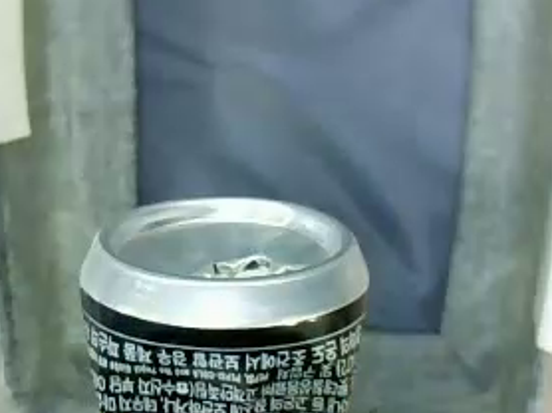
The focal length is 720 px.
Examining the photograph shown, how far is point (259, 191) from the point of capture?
1.161 ft

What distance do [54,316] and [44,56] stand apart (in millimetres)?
124

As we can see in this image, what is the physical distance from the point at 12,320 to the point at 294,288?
0.712 ft

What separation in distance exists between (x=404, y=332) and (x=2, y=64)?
225 mm

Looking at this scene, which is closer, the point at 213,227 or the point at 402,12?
the point at 213,227

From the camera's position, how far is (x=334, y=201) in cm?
34.9

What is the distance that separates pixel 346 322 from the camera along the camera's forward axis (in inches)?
4.12

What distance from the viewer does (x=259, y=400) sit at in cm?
10.1

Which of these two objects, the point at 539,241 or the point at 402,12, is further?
the point at 402,12

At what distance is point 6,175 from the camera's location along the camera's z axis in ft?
0.93

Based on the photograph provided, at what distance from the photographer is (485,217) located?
33.0 cm

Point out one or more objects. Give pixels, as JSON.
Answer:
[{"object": "basket", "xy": [513, 358]}]

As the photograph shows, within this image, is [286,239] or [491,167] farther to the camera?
[491,167]

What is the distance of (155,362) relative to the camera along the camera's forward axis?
100 mm

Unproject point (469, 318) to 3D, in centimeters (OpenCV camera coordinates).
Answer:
(9.4, 5.2, 33.9)

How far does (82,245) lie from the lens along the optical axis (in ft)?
1.14

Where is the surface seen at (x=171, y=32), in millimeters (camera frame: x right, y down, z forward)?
(-49, -85, 343)
